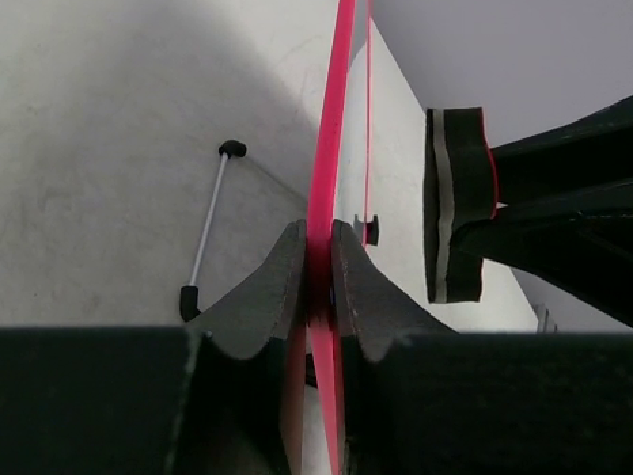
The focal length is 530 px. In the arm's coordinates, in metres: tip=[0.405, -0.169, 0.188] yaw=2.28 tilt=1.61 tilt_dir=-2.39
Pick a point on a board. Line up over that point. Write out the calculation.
Board: at (341, 97)
Spot straight below the gripper: (32, 388)
Gap right in the image ≈ -0.009 m (measured in the arm's xy plane; from this camera angle, the point appears right of the landing spot)
Gap up in the image ≈ 0.038 m
Image right, in the arm's axes = (cos(yaw), sin(yaw)) = (cos(2.28), sin(2.28)) = (-0.651, 0.759)
Image up, in the arm's axes = (-sin(yaw), cos(yaw)) = (-0.759, -0.651)
Move = gap right · image right + gap up · image up = -0.009 · (-0.651, 0.759) + 0.038 · (-0.759, -0.651) = (-0.023, -0.032) m
Target = tip + move = (0.405, -0.169) + (-0.023, -0.032) = (0.382, -0.201) m
Length of the move = √((-0.023)² + (-0.032)²) = 0.039 m
Lined up before moving (within 0.02 m)? 0.039 ≥ 0.02, so no
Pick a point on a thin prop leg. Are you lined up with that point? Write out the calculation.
Thin prop leg: at (213, 198)
Spot straight below the gripper: (32, 388)
Gap right in the image ≈ 0.073 m
Gap up in the image ≈ 0.154 m
Image right, in the arm's axes = (cos(yaw), sin(yaw)) = (cos(2.28), sin(2.28)) = (-0.651, 0.759)
Image up, in the arm's axes = (-sin(yaw), cos(yaw)) = (-0.759, -0.651)
Move = gap right · image right + gap up · image up = 0.073 · (-0.651, 0.759) + 0.154 · (-0.759, -0.651) = (-0.164, -0.045) m
Target = tip + move = (0.405, -0.169) + (-0.164, -0.045) = (0.241, -0.214) m
Length of the move = √((-0.164)² + (-0.045)²) = 0.170 m
Lined up (within 0.02 m)? 0.170 ≥ 0.02, so no
